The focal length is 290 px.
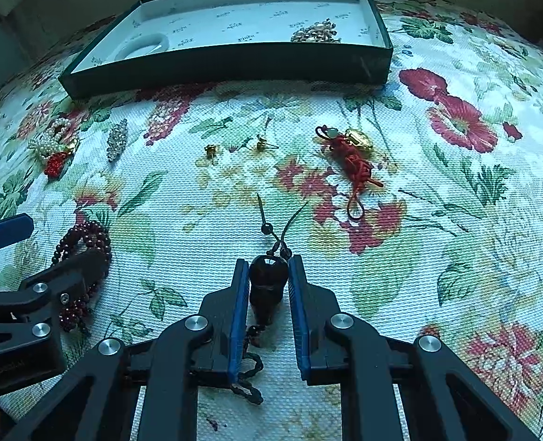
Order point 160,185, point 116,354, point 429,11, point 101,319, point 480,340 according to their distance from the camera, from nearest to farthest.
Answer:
point 116,354, point 480,340, point 101,319, point 160,185, point 429,11

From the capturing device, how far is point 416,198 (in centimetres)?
15.4

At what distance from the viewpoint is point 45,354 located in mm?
68

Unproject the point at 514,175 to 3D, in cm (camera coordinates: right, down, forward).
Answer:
(17.7, -2.8, 15.1)

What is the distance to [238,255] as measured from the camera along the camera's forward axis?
15.0 cm

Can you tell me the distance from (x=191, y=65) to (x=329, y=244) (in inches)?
7.14

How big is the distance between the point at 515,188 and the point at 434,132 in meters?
0.074

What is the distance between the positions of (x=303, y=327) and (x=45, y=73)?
0.535 meters

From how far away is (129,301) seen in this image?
14.3cm

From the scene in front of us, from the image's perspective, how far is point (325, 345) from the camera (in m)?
0.076

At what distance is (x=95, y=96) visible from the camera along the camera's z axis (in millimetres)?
246

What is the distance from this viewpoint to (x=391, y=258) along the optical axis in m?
0.140

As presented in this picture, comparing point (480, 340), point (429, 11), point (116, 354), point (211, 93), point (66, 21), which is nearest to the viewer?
point (116, 354)

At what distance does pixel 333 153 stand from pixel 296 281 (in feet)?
0.328

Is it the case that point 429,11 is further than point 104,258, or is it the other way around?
point 429,11

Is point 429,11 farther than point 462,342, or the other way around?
point 429,11

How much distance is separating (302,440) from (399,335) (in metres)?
0.068

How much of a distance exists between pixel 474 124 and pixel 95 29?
0.674m

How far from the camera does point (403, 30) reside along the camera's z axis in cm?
24.8

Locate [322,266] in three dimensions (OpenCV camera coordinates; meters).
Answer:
(0.026, 0.023, 0.143)

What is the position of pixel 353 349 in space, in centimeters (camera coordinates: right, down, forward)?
(2.2, 3.5, 6.9)

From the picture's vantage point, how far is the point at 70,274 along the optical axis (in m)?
0.110

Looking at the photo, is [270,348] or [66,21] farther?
[66,21]
